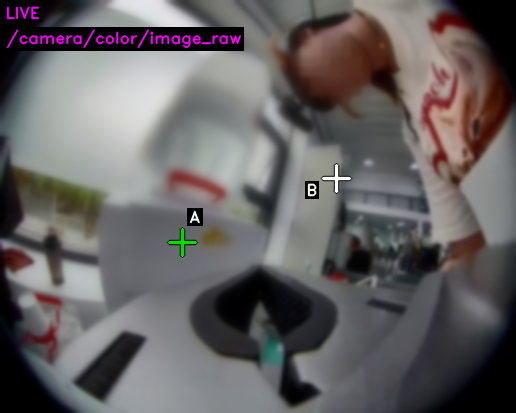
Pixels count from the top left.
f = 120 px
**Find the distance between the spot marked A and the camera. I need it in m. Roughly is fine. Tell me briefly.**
0.13 m.

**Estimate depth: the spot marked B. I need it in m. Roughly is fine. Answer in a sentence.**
The camera is 1.10 m from the spot marked B.

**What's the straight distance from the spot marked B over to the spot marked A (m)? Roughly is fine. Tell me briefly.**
About 1.34 m.

